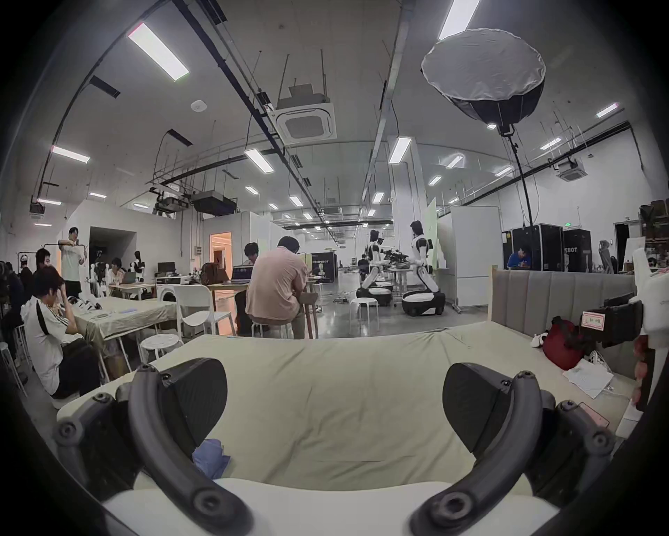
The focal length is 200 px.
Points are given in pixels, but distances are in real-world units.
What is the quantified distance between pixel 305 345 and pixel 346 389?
0.45 m

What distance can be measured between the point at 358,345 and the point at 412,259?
7.316ft

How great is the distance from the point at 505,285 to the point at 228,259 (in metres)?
7.95

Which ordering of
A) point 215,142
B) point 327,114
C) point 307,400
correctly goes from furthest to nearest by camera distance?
point 215,142 → point 327,114 → point 307,400

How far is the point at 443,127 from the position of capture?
4.55m

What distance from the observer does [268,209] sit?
8.15 m

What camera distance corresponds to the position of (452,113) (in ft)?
12.51

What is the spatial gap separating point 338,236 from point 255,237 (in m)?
3.37

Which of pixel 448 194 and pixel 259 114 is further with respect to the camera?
pixel 448 194

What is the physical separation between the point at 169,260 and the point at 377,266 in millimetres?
6902

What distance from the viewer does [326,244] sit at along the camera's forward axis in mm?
8248

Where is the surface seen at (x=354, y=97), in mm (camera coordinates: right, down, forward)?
(494, -4261, 3749)

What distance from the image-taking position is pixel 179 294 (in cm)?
140.7

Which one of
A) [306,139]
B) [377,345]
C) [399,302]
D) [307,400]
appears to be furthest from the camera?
[399,302]

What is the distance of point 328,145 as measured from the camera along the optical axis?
5.97m

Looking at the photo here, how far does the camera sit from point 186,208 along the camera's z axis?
19.178ft

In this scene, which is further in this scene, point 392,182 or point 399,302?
point 392,182

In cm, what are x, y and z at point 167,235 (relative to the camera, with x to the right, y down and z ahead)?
(-600.7, -118.9, 538.2)

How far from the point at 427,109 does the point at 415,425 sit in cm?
635.1

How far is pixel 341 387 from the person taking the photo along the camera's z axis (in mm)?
617

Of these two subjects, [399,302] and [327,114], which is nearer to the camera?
[327,114]

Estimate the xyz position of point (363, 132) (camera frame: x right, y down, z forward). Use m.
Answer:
(0.878, -4.258, 5.226)

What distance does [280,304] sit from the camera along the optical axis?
1487 millimetres
